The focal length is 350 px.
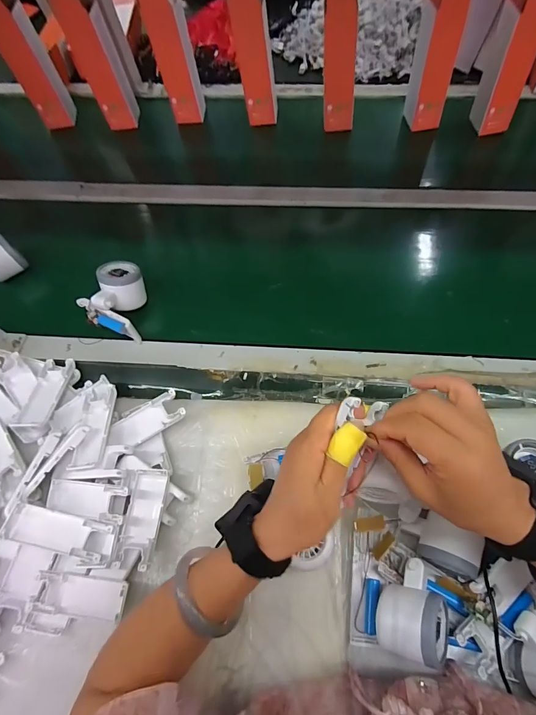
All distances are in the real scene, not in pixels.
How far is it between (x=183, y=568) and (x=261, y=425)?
7.34 inches

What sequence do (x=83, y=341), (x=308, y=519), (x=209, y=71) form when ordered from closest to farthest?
1. (x=308, y=519)
2. (x=83, y=341)
3. (x=209, y=71)

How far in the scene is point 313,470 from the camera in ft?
0.812

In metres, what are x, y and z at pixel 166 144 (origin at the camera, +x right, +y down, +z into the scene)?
(-0.231, -0.492, 0.945)

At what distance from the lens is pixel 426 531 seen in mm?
334

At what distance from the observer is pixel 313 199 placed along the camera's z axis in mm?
666

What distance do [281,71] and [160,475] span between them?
97.3cm

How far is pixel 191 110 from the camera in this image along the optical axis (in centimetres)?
82.2

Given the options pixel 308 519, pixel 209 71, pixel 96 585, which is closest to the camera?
pixel 308 519

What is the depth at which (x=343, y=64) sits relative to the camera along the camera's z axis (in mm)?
683

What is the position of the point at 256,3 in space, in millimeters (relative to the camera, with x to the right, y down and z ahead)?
(-10, -578, 673)

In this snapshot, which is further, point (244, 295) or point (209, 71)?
point (244, 295)

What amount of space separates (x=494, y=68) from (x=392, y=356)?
1.879ft

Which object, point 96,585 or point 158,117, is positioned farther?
point 158,117

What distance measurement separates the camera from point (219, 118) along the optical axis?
847 mm

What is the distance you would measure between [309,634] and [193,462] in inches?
8.91

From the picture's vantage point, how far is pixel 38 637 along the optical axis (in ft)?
1.175

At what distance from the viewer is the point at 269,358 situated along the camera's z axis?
0.506 meters

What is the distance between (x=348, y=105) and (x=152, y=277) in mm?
847

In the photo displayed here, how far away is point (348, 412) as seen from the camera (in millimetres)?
264

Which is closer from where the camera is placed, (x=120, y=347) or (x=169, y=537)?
(x=169, y=537)

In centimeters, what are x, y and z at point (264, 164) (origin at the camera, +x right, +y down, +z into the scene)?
(0.0, -41.9, 85.8)

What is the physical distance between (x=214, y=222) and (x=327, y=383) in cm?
100.1
